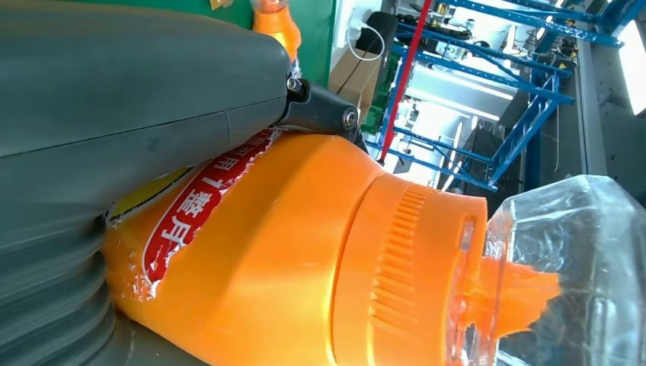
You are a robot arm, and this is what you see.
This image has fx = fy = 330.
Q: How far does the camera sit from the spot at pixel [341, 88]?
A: 38.1 in
